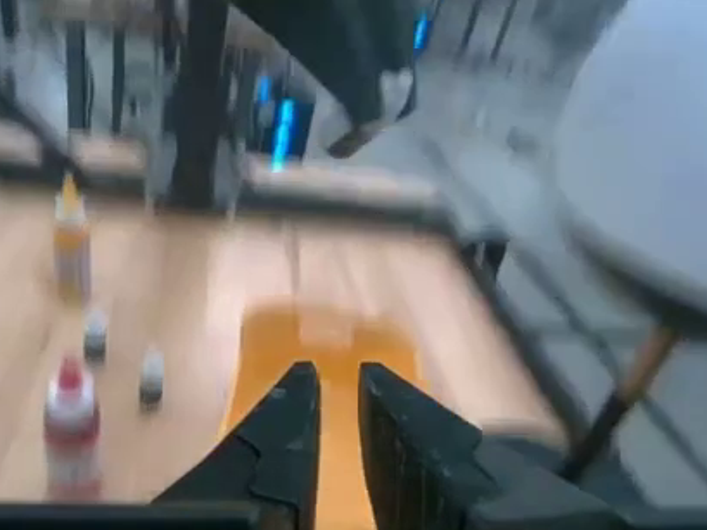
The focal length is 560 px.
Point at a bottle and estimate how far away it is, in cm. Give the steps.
Position in the image: (73, 418)
Opposite edges: (45, 429), (98, 427)
Size in the image = √((98 - 45)² + (429 - 427)²) = 53 px
Actual size ≈ 3.1 cm
Depth = focal length · actual size / size in the image = 560 · 3.1 / 53 = 32.8 cm
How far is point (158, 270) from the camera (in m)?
0.63
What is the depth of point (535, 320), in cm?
233.0
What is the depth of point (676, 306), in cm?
25.9
